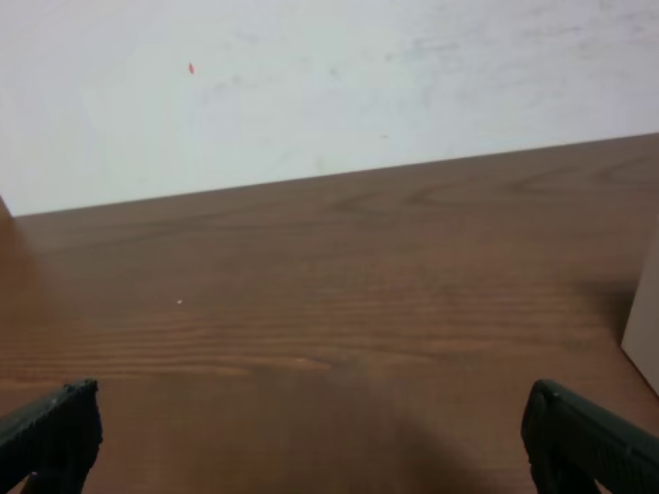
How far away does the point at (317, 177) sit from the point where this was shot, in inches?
It's about 24.3 in away.
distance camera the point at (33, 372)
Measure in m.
About 0.360 m.
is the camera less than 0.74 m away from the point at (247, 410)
Yes
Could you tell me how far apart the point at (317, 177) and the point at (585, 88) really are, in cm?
I get 34.3 cm.
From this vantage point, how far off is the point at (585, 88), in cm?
Close to 54.8 cm.
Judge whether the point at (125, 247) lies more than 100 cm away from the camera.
No
